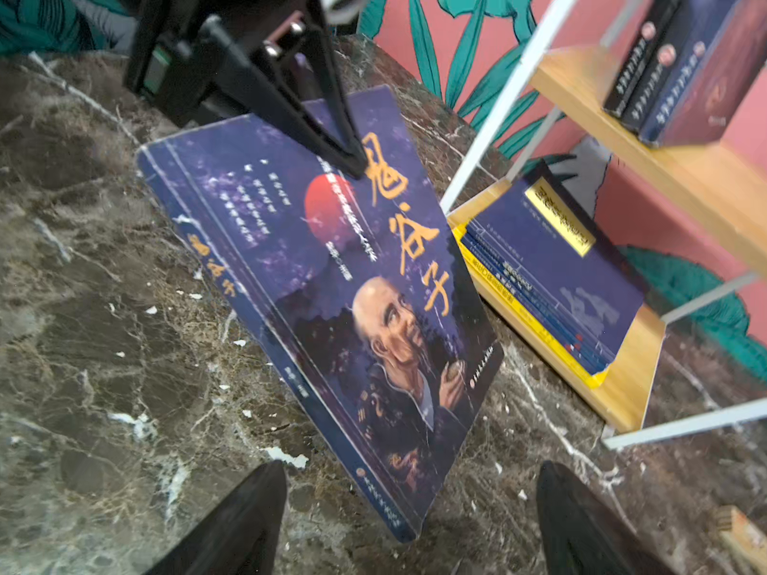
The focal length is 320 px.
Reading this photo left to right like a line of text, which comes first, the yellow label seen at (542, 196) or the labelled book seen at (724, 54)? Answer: The yellow label.
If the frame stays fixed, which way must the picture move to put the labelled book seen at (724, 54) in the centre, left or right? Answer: Left.
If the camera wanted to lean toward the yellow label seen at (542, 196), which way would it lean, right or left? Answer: Right.
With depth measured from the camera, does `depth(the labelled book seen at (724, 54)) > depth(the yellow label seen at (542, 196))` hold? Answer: No.
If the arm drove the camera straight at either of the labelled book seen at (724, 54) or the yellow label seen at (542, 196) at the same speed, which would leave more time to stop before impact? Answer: The yellow label.
